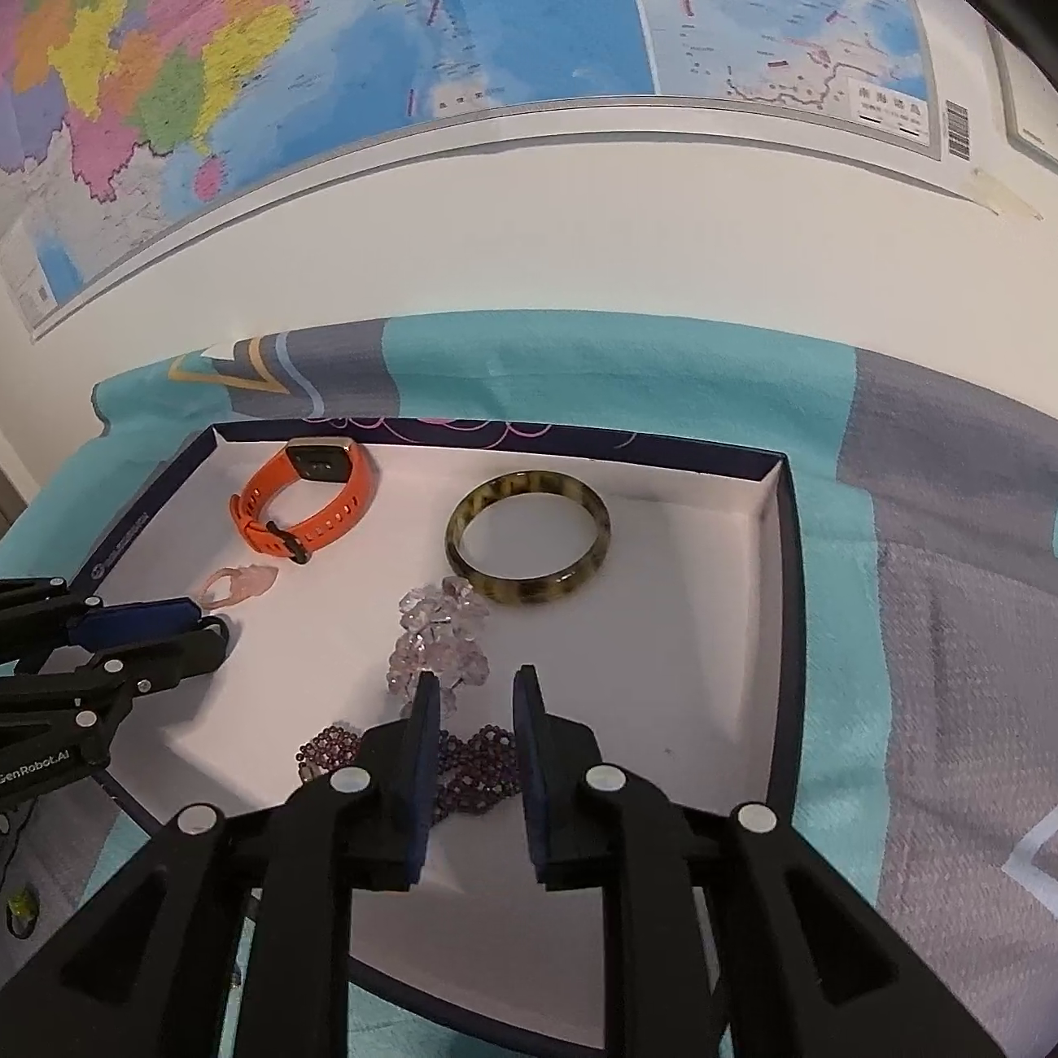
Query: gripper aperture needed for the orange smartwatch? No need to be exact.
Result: Looks like 7 cm.
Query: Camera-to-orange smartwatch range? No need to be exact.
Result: Its depth is about 22 cm.
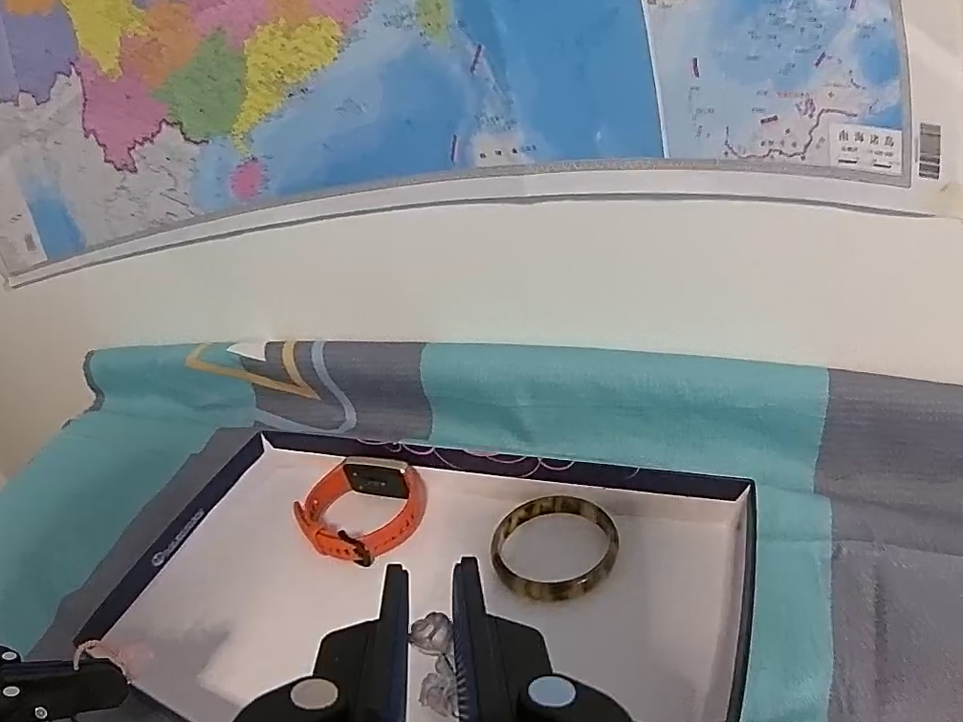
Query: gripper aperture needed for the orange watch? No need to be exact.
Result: Looks like 7 cm.
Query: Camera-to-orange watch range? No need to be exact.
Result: Its depth is about 34 cm.
